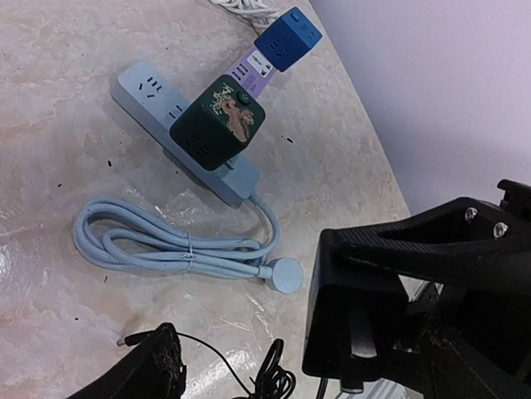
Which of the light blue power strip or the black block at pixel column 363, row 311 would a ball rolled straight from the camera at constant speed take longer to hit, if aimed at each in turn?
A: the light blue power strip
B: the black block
A
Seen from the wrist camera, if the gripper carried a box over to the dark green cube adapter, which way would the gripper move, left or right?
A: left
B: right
A
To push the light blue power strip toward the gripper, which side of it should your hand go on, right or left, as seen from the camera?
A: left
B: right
A
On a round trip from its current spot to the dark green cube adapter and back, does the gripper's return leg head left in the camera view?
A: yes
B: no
B
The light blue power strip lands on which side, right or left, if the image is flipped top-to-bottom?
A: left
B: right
A
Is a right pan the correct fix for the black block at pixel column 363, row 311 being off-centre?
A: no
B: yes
B
